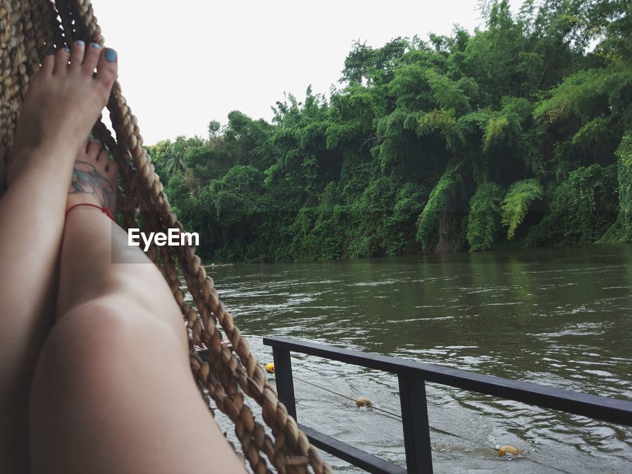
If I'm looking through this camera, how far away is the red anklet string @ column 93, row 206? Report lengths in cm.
111.8cm
